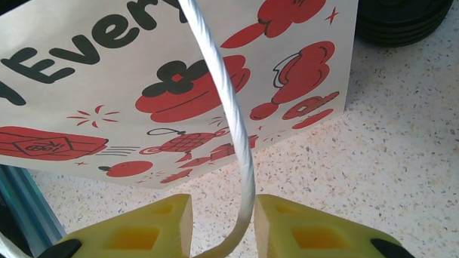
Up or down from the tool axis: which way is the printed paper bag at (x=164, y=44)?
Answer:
up
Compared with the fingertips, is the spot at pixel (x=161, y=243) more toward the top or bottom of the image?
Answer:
bottom
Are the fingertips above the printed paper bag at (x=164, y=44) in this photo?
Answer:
no
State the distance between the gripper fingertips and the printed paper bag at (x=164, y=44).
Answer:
63 mm
